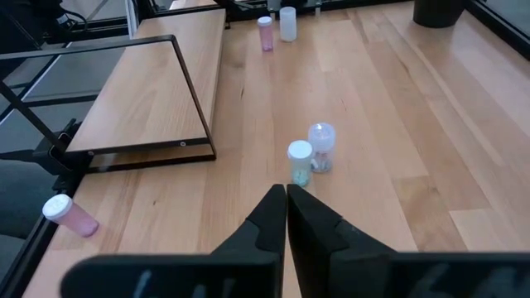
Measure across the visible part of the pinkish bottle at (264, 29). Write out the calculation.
Real span ≈ 6.4 cm
Edge pixels: (264, 16), (266, 50)
Span in pixels = √((266 − 264)² + (50 − 16)²) = 34 px
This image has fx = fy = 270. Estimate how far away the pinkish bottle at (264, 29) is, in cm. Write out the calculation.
Distance = focal length × real span / span in pixels = 270 × 6.4 / 34 = 50.8 cm
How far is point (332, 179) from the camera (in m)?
0.340
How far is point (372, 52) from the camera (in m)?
0.512
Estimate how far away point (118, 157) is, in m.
0.407
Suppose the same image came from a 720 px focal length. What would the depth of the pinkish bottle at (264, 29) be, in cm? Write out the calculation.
Distance = focal length × real span / span in pixels = 720 × 6.4 / 34 = 135.5 cm
